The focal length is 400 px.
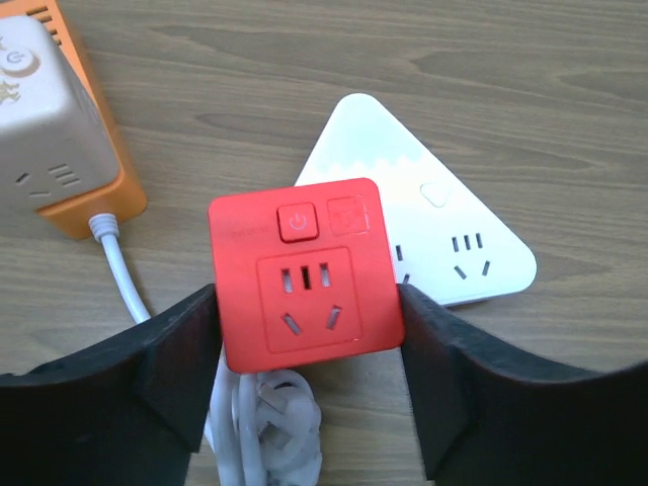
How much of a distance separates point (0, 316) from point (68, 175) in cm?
9.3

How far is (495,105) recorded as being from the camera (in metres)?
0.274

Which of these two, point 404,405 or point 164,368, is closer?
point 164,368

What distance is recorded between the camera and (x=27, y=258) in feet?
0.722

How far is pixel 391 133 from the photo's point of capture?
203 mm

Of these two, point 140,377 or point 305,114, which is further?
point 305,114

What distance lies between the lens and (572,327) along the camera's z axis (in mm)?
220

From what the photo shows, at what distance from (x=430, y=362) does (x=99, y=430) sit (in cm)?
7.5

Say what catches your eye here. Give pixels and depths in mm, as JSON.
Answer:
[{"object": "glossy red square socket block", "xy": [304, 273], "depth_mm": 131}]

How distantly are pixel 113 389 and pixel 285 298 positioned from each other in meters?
0.064

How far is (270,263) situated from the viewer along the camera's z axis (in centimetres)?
12.9

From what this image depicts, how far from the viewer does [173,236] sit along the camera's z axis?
0.229 meters

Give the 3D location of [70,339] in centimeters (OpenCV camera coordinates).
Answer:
(-13.5, 4.8, 20.6)

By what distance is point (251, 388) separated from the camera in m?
0.163

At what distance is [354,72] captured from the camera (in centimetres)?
27.8

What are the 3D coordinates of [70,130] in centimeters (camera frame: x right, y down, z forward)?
(-10.6, -4.9, 16.2)

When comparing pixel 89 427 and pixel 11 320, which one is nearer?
pixel 89 427

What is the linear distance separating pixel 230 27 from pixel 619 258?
0.994ft
